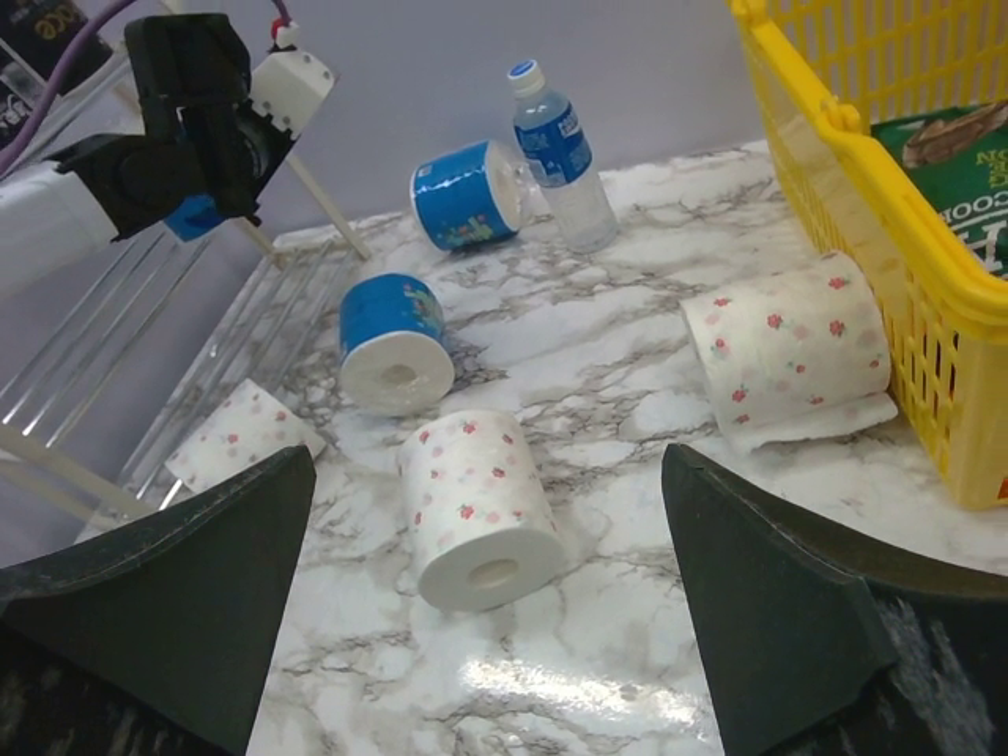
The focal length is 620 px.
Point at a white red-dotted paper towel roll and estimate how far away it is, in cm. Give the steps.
Location: (793, 350)
Opposite edges: (770, 277), (819, 437)
Size in pixels = sqrt((819 - 770)^2 + (437 - 277)^2) = 167 px
True size: about 11.8 cm
Distance from the camera = focal length * true size / size in pixels = 620 * 11.8 / 167 = 43.8 cm
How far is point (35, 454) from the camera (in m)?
0.522
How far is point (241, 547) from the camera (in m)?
0.110
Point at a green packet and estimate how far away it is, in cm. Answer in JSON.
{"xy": [950, 150], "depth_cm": 48.1}
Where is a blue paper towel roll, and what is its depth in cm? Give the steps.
Location: (397, 369)
Opposite edges: (397, 274), (397, 415)
Size in pixels = 415 - 274 = 141 px
True size: about 14.5 cm
Distance from the camera = focal length * true size / size in pixels = 620 * 14.5 / 141 = 63.8 cm
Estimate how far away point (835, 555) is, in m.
0.080
